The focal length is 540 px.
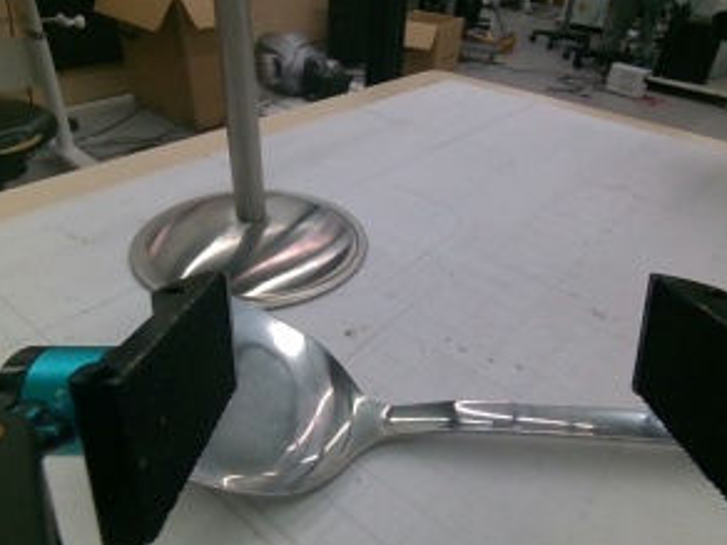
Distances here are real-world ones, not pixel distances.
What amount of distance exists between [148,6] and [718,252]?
2.26 m

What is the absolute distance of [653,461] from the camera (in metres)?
0.23

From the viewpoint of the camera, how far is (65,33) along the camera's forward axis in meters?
2.38

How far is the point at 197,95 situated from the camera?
2269 millimetres

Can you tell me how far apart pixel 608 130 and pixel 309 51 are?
7.572 feet

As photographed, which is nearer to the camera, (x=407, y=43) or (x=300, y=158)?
(x=300, y=158)

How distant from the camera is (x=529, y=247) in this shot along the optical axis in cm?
37.2

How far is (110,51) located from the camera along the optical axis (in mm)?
2570

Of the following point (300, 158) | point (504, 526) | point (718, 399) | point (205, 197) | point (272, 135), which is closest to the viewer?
point (718, 399)

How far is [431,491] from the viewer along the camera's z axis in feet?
0.69

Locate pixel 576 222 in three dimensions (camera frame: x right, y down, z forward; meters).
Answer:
(0.162, -0.038, 0.405)

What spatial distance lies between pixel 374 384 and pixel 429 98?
19.21 inches

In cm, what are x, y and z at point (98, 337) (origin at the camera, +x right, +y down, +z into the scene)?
(-13.4, 3.3, 27.7)

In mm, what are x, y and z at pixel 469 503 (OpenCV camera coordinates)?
(41, 90, 207)

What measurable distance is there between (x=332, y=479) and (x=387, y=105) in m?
0.50

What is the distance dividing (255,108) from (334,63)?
2578 millimetres

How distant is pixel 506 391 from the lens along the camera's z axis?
256 mm

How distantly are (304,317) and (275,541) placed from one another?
12.7 centimetres

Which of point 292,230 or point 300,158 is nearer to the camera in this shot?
point 292,230

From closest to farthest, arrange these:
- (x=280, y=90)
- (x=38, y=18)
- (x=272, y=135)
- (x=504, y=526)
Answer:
(x=504, y=526)
(x=272, y=135)
(x=38, y=18)
(x=280, y=90)

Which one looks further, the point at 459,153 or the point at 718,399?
the point at 459,153

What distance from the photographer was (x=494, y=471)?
21.9 cm

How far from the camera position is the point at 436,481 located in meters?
0.21
